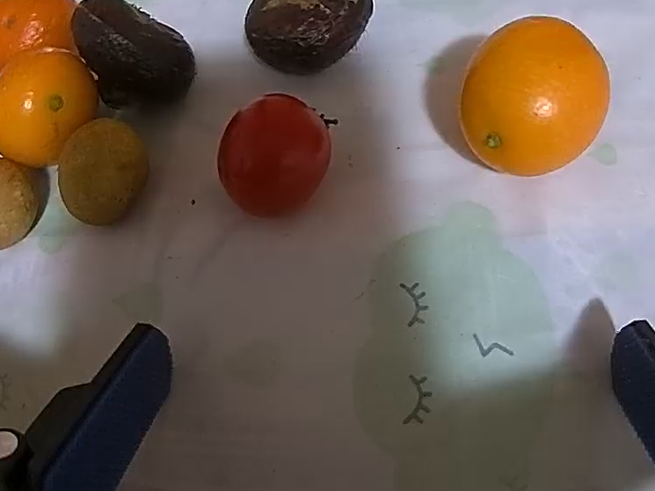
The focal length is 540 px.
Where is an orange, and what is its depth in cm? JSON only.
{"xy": [535, 91], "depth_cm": 11.7}
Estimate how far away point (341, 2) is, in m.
0.151
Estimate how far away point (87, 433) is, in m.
0.070
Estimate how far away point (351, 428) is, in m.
0.103
